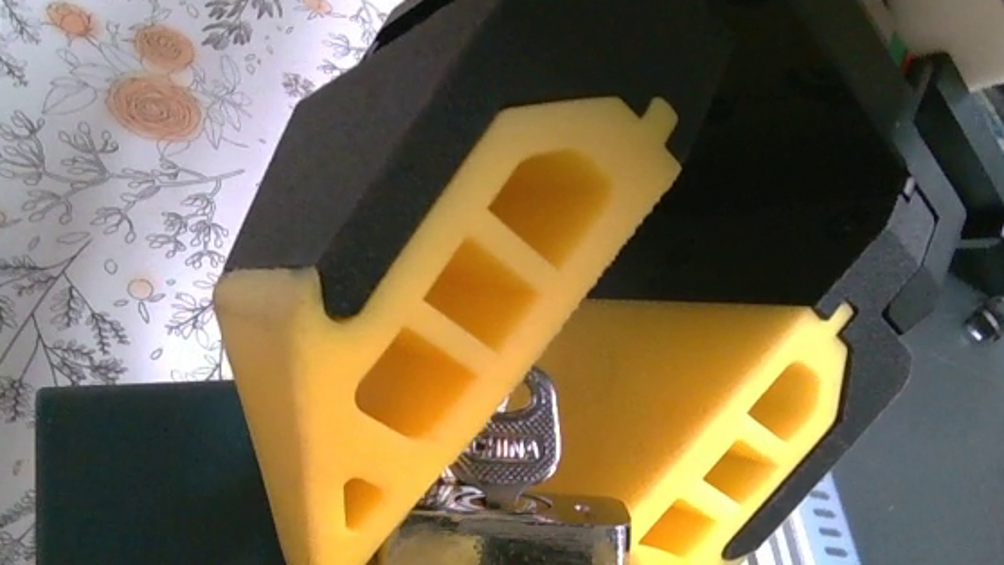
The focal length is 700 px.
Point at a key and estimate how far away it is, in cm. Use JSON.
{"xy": [515, 452], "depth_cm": 8.8}
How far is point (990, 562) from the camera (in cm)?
45.3
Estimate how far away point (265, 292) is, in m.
0.070
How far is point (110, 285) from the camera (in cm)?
26.0
